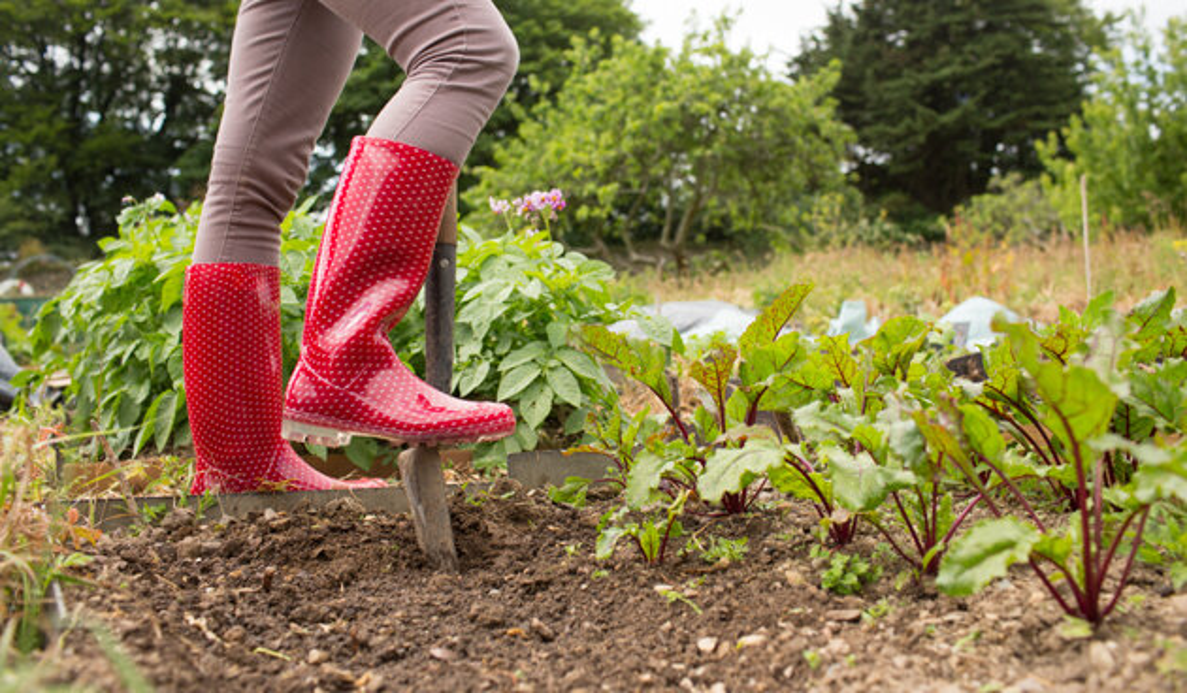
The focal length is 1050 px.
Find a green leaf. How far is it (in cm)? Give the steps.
Pixel: (984, 554)
Edges: (937, 586), (1029, 526)
Size in the image = √((1029 - 937)² + (586 - 526)²) = 110 px
Physical size ≈ 9.8 cm
Depth = focal length × physical size / size in the image = 1050 × 9.8 / 110 = 93.5 cm
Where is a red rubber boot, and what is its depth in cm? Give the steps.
Pixel: (373, 304)
Edges: (373, 435), (381, 142)
Size in the image = √((381 - 373)² + (435 - 142)²) = 293 px
Physical size ≈ 35.9 cm
Depth = focal length × physical size / size in the image = 1050 × 35.9 / 293 = 128.7 cm
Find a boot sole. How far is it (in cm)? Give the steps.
Pixel: (347, 434)
Edges: (281, 432), (513, 434)
Size in the image = √((513 - 281)² + (434 - 432)²) = 232 px
Physical size ≈ 28.8 cm
Depth = focal length × physical size / size in the image = 1050 × 28.8 / 232 = 130.3 cm
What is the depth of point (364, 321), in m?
1.272
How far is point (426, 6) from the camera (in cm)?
130.7
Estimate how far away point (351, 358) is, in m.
1.274
